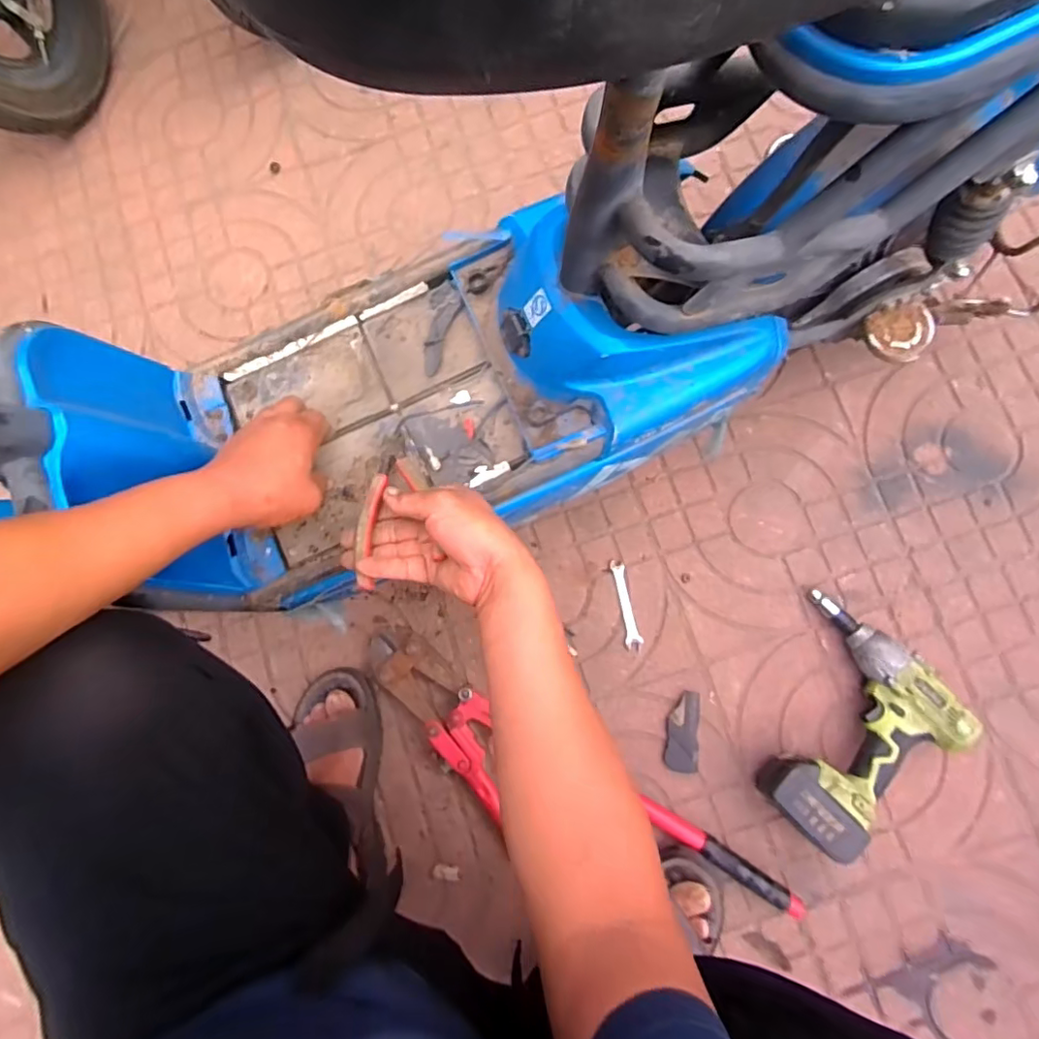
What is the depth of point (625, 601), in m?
0.749
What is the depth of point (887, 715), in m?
0.641
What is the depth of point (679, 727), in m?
0.712
